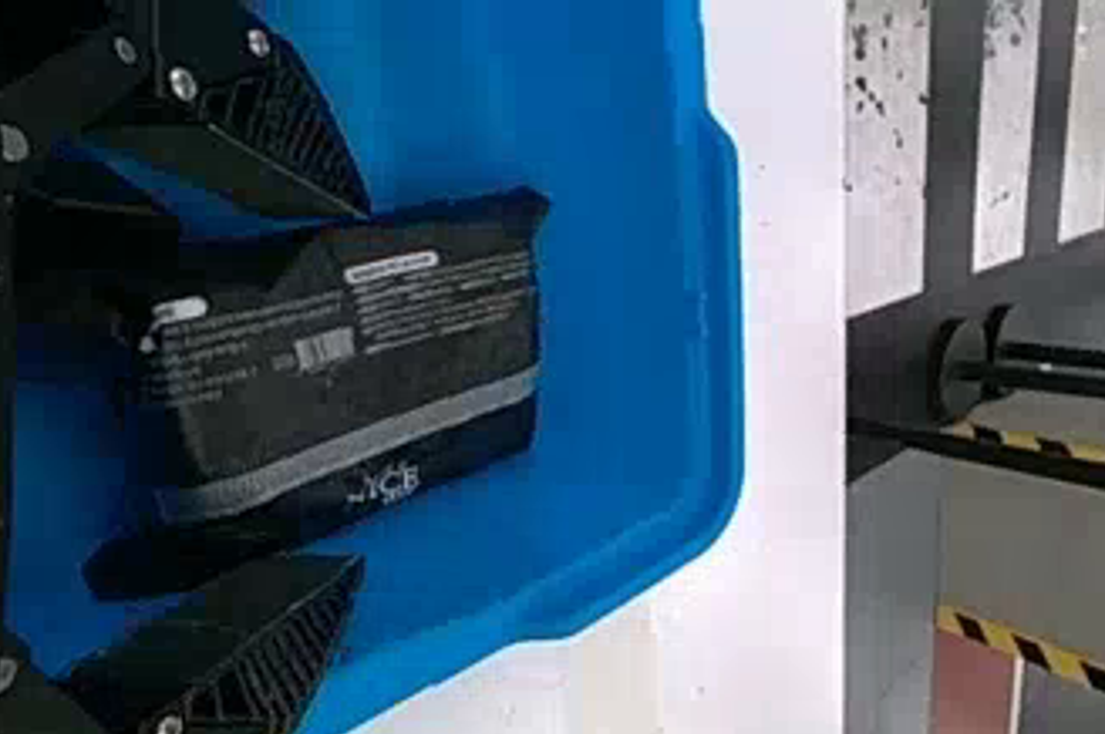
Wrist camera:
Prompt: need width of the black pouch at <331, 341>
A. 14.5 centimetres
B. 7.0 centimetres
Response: B. 7.0 centimetres

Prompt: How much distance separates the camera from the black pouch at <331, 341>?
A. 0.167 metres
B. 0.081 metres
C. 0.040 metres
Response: A. 0.167 metres

